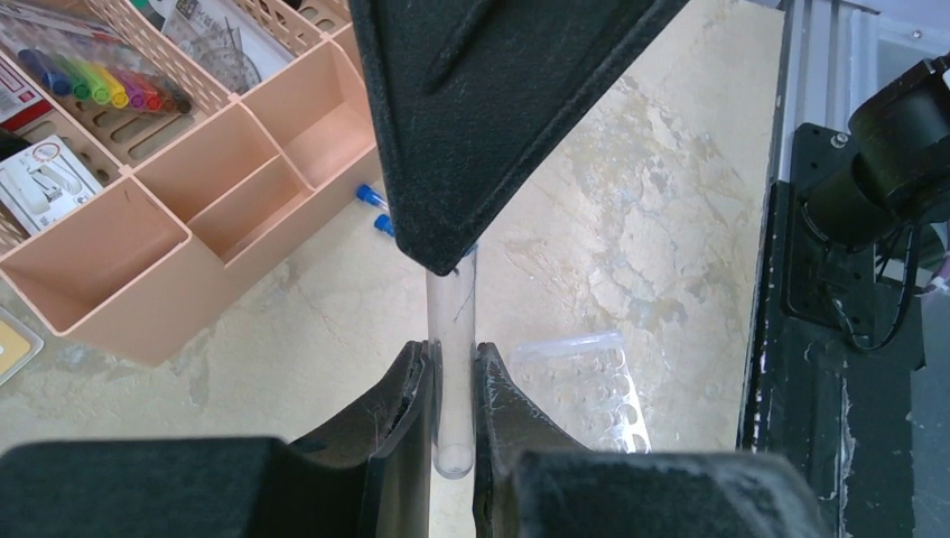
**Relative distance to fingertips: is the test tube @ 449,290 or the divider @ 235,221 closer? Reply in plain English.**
It's the test tube that's closer.

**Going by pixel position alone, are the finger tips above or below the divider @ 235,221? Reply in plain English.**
In the frame, the finger tips are below the divider @ 235,221.

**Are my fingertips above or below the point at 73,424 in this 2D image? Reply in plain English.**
In the 2D image, the fingertips are above the point at 73,424.

